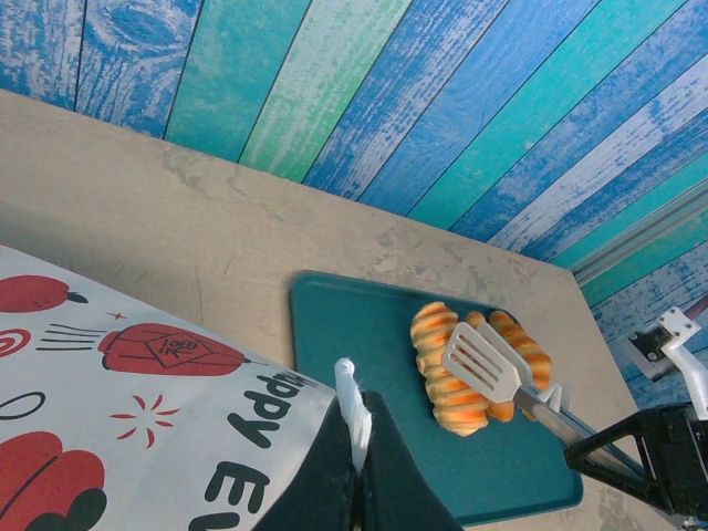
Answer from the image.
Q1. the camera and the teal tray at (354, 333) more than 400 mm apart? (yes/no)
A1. yes

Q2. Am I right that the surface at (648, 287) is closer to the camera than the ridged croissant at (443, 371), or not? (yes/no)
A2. no

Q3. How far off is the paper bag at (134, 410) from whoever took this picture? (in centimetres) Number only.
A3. 19.9

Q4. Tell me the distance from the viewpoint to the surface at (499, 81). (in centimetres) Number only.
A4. 54.2

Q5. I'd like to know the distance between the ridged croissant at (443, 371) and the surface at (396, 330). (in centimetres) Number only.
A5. 7.8

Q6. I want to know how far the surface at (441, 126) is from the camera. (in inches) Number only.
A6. 23.0

